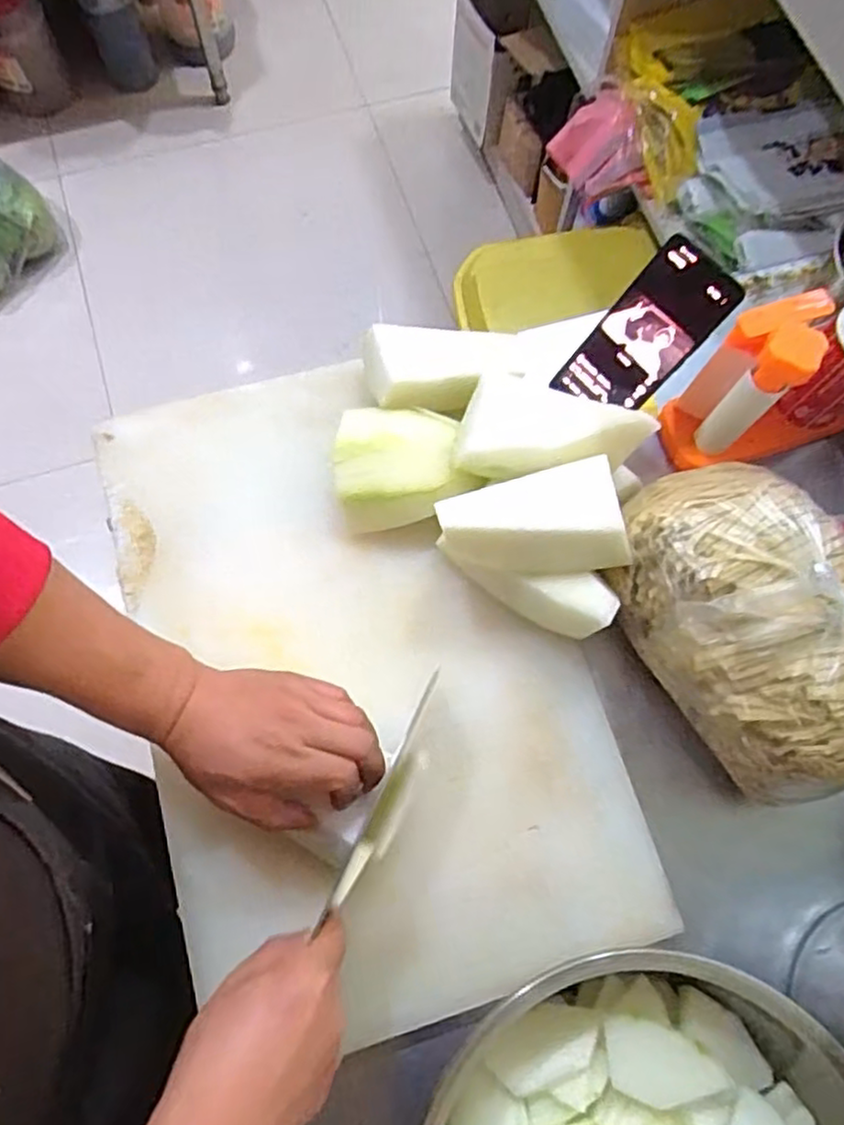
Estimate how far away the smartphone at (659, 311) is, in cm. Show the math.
Edge pixels: (712, 258), (591, 401)
Physical size across the view ≈ 15.4 cm
Apparent size = √((712 - 591)² + (401 - 258)²) = 187 px
Focal length ≈ 700 px
Depth = focal length × physical size / apparent size = 700 × 15.4 / 187 = 57.6 cm
